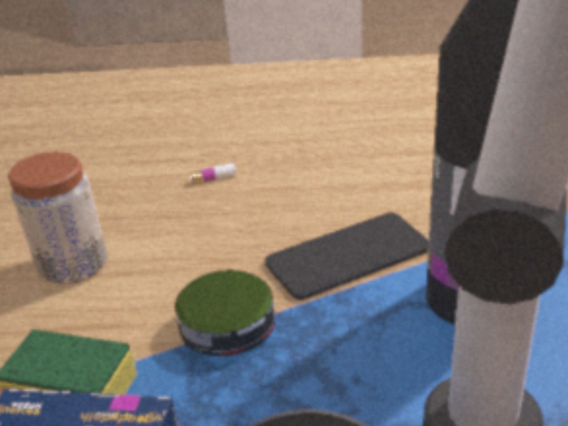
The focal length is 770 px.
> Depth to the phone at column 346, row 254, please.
748 mm
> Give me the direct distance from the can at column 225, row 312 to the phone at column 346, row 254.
156 mm
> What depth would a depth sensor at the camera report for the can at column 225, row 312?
645 mm
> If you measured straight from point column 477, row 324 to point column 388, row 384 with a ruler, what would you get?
164 mm
